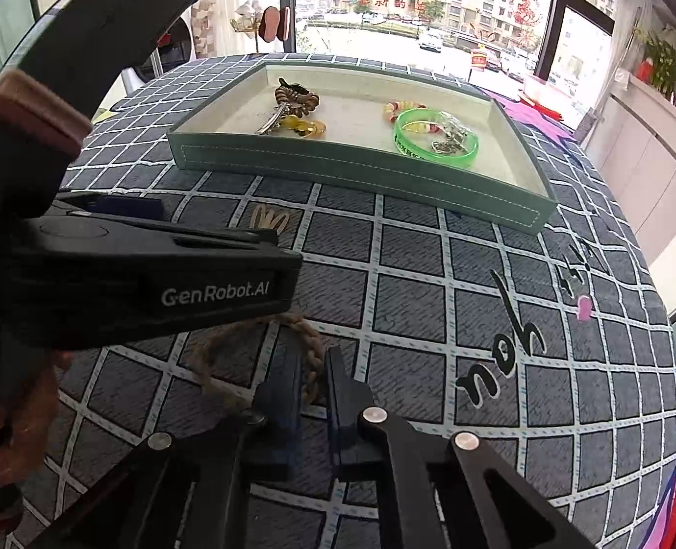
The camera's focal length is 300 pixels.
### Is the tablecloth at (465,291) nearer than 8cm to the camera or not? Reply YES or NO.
NO

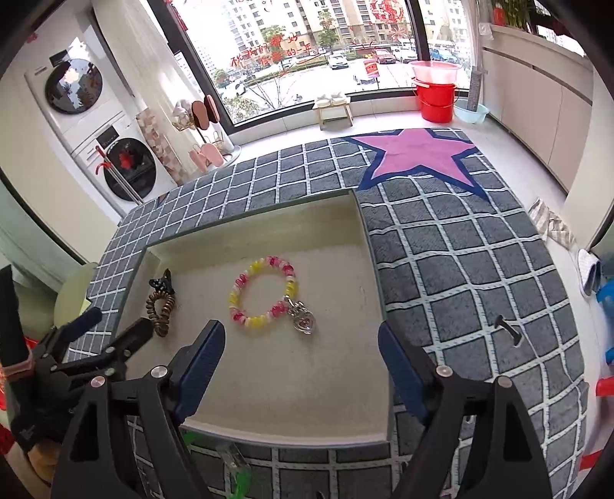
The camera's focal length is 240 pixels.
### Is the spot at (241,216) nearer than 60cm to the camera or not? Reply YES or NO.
YES

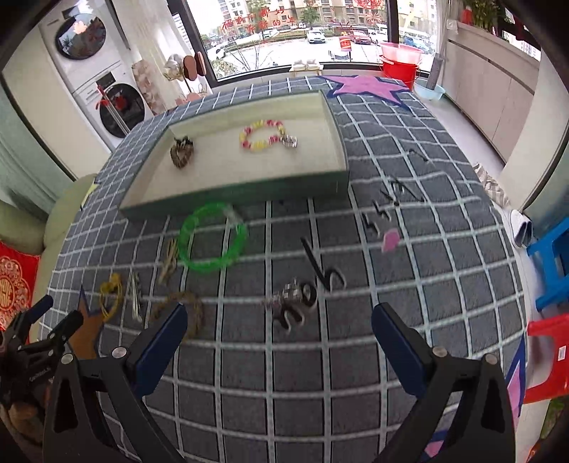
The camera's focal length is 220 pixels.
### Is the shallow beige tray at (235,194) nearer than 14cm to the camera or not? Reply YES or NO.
NO

